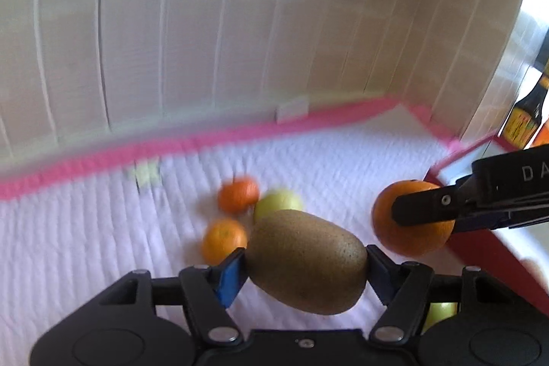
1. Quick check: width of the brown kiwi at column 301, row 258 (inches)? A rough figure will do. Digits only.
2
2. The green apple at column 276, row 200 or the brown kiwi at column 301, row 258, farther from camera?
green apple
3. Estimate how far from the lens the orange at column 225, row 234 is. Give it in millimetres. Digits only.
217
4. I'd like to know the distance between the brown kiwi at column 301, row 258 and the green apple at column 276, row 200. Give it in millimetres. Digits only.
126
